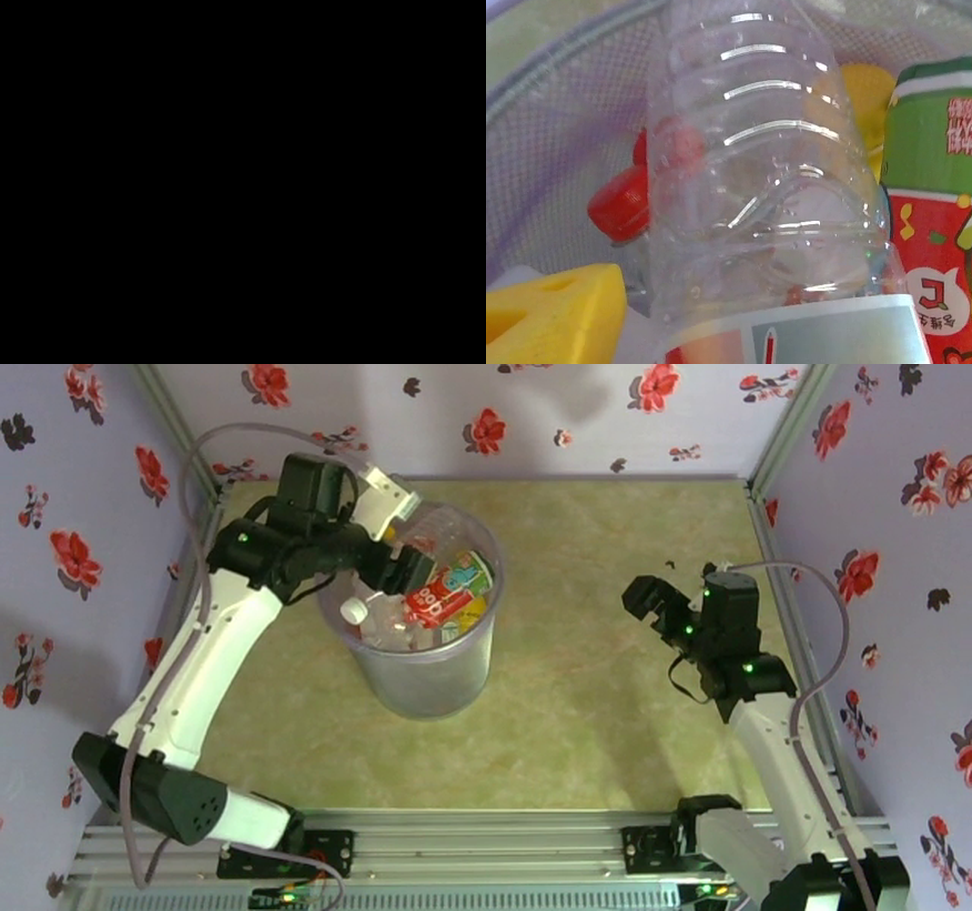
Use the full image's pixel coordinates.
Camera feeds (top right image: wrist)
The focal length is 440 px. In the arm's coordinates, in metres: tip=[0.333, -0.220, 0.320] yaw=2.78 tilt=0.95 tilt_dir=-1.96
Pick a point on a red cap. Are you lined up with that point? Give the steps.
Red cap: pixel (616, 203)
Where the gripper would land if it went straight down: (797, 261)
Offset right in the image ≈ -0.069 m
Offset up in the image ≈ 0.029 m
Image right, in the arm's axes = (cos(yaw), sin(yaw)) = (cos(2.78), sin(2.78)) = (-0.935, 0.354)
Image up, in the arm's axes = (-sin(yaw), cos(yaw)) = (-0.354, -0.935)
Move = offset right × image right + offset up × image up = -0.069 × (-0.935, 0.354) + 0.029 × (-0.354, -0.935) = (0.054, -0.052) m
Target = tip + move = (0.333, -0.220) + (0.054, -0.052) = (0.387, -0.272) m
Distance to move = √(0.054² + (-0.052)²) = 0.075 m
Lined up (within 0.02 m)? 0.075 ≥ 0.02, so no
